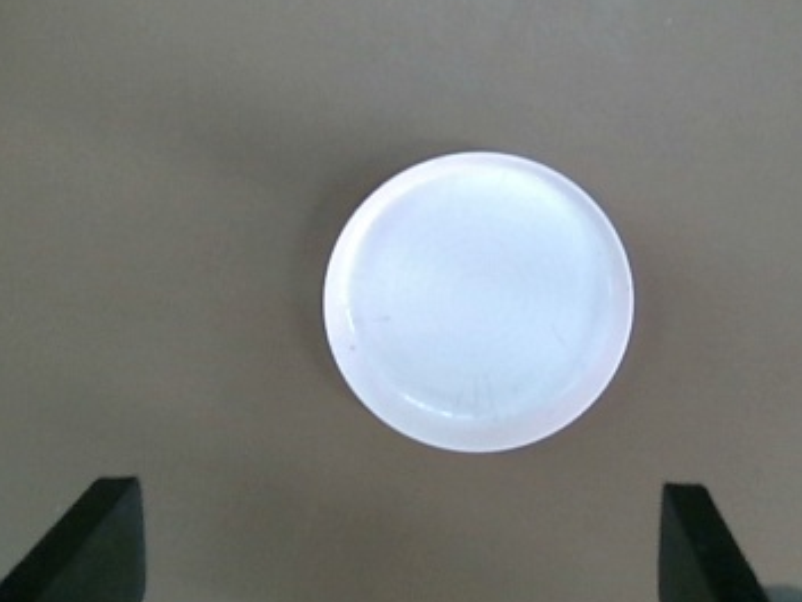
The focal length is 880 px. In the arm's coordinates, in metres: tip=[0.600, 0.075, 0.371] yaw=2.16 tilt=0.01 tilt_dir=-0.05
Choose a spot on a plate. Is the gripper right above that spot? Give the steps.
Plate: pixel (475, 294)
Going straight down, the gripper lands at: (447, 212)
Gap right in the image ≈ 0.017 m
Gap up in the image ≈ -0.051 m
Image right, in the arm's axes = (cos(yaw), sin(yaw)) = (cos(2.16), sin(2.16)) = (-0.556, 0.831)
Image up, in the arm's axes = (-sin(yaw), cos(yaw)) = (-0.831, -0.556)
Move = gap right * image right + gap up * image up = 0.017 * (-0.556, 0.831) + (-0.051) * (-0.831, -0.556) = (0.033, 0.042) m
Goal = tip + move = (0.600, 0.075) + (0.033, 0.042) = (0.633, 0.117) m
Distance to move = sqrt(0.033^2 + 0.042^2) = 0.053 m
Lined up (within 0.02 m)? 0.053 >= 0.02, so no
